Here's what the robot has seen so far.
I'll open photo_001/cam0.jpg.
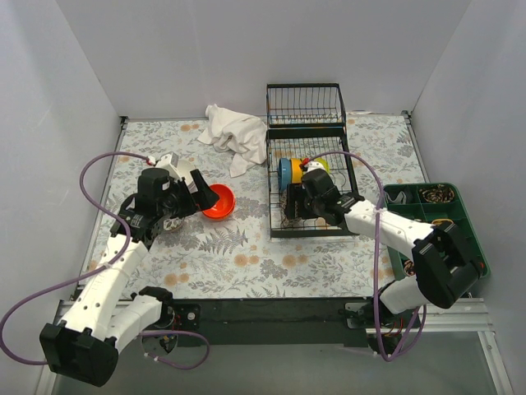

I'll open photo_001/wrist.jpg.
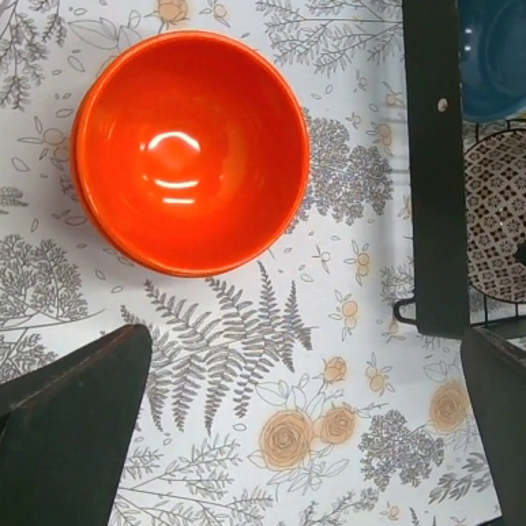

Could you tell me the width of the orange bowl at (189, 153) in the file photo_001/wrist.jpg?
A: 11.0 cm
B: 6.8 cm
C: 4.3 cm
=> A
